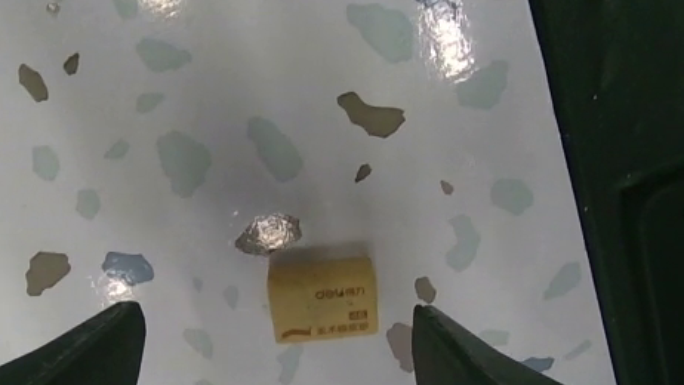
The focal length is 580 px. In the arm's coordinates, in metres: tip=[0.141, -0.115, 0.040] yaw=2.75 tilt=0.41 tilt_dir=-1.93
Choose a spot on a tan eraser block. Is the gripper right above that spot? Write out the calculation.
Tan eraser block: at (320, 298)
Spot straight below the gripper: (282, 256)
Gap right in the image ≈ 0.012 m
Gap up in the image ≈ -0.008 m
Image right, in the arm's axes = (cos(yaw), sin(yaw)) = (cos(2.75), sin(2.75)) = (-0.924, 0.382)
Image up, in the arm's axes = (-sin(yaw), cos(yaw)) = (-0.382, -0.924)
Move = gap right × image right + gap up × image up = 0.012 × (-0.924, 0.382) + (-0.008) × (-0.382, -0.924) = (-0.008, 0.012) m
New position = tip + move = (0.141, -0.115) + (-0.008, 0.012) = (0.133, -0.103) m
Length of the move = √((-0.008)² + 0.012²) = 0.014 m
Lined up (within 0.02 m)? 0.014 < 0.02, so yes
